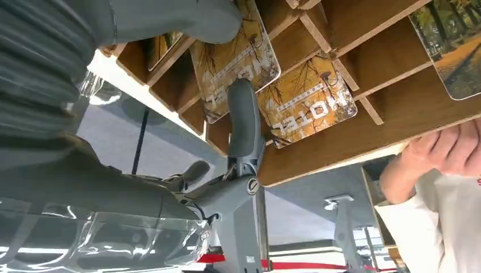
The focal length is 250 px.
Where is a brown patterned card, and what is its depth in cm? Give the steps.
Location: (306, 102)
Edges: (265, 117), (343, 82)
Size in the image = sqrt((343 - 265)^2 + (117 - 82)^2) = 85 px
Actual size: about 5.1 cm
Depth = focal length * actual size / size in the image = 250 * 5.1 / 85 = 15.0 cm
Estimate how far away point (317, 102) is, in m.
0.14
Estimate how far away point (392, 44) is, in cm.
12.2
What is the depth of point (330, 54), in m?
0.12
